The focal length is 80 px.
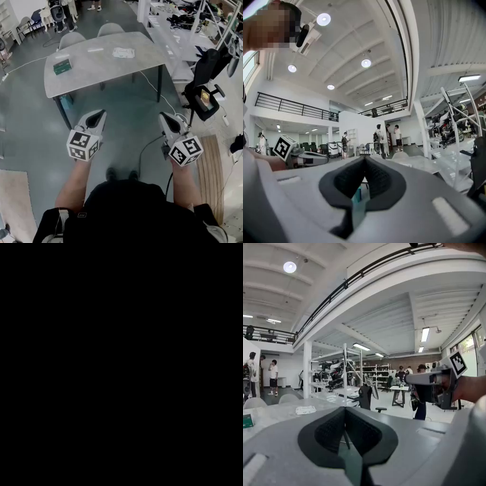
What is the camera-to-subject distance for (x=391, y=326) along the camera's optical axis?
9.296 ft

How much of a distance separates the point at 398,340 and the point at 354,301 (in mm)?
3330

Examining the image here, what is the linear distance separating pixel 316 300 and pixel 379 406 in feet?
20.248

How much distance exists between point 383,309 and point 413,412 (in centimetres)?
339.4

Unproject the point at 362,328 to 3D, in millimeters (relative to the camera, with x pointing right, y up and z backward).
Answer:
(-36, 1303, -2903)

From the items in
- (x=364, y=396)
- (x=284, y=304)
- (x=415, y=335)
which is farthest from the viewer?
(x=284, y=304)

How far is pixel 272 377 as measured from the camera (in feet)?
8.253

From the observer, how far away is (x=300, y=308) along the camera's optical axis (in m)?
4.240

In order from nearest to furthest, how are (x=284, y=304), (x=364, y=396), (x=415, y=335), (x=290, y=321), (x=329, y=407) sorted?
1. (x=329, y=407)
2. (x=364, y=396)
3. (x=415, y=335)
4. (x=284, y=304)
5. (x=290, y=321)

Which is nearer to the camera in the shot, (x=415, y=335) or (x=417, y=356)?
(x=415, y=335)

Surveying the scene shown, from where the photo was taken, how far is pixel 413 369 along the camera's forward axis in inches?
228.84

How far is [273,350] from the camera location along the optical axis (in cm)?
286.6

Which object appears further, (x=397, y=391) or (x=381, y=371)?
(x=381, y=371)

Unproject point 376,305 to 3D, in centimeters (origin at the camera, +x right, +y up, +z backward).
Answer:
(35.8, 142.6, -182.2)

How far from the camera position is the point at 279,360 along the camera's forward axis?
375.2cm

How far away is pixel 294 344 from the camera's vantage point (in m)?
3.653

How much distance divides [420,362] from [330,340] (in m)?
5.964

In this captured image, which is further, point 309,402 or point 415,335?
point 415,335

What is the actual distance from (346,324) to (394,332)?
1935 millimetres

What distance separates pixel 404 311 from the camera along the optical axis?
2.041 meters

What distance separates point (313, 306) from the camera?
142.63 inches

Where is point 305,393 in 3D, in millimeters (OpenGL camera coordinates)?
(-2222, -1127, -2516)

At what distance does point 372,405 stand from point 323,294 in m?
5.829
